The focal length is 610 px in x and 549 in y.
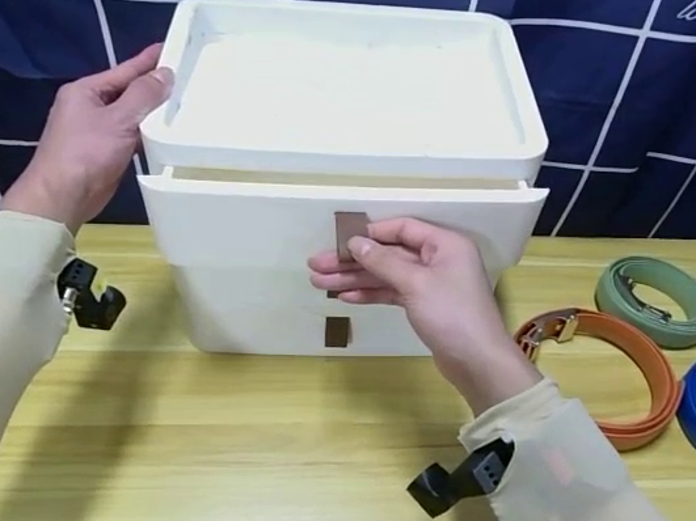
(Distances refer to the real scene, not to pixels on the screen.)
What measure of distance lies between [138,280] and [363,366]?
24.5 centimetres

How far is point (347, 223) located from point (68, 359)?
31.3cm

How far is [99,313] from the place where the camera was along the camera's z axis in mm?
405

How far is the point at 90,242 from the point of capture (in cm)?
66.4

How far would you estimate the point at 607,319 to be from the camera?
1.918 feet

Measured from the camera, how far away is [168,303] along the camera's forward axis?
61.3 cm

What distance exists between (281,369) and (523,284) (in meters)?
0.282

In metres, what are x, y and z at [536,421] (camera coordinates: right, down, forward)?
(0.102, 0.096, 0.323)

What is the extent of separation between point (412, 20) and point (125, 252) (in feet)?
1.273

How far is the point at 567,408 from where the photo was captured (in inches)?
12.94

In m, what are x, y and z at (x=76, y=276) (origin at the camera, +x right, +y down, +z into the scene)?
(-0.163, 0.011, 0.377)

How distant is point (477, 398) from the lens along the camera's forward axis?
35.1 cm

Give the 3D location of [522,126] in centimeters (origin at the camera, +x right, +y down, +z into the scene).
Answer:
(12.4, -10.6, 42.8)

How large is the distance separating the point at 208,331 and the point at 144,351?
7.5cm

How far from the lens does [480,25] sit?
507mm

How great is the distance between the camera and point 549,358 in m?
0.586

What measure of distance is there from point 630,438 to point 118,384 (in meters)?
0.435

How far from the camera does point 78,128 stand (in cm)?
38.8
